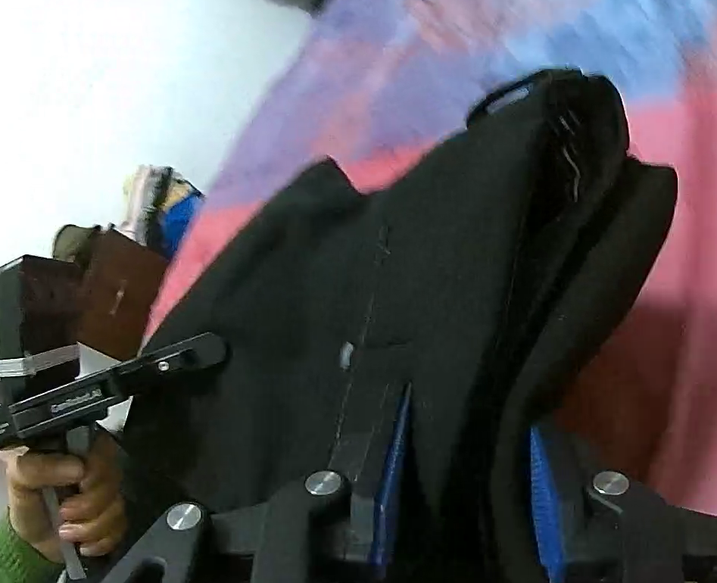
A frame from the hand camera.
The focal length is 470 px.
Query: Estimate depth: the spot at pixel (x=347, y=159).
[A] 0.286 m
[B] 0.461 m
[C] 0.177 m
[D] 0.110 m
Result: B
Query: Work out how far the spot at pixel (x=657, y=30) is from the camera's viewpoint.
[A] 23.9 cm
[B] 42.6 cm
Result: A
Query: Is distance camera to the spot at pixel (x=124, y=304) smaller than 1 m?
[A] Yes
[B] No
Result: B
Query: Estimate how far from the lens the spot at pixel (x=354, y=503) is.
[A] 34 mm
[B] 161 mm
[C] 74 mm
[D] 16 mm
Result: C
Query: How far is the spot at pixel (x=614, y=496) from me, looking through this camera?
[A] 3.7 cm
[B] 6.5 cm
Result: B
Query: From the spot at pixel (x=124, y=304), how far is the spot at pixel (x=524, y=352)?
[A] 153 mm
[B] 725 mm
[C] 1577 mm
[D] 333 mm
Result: C
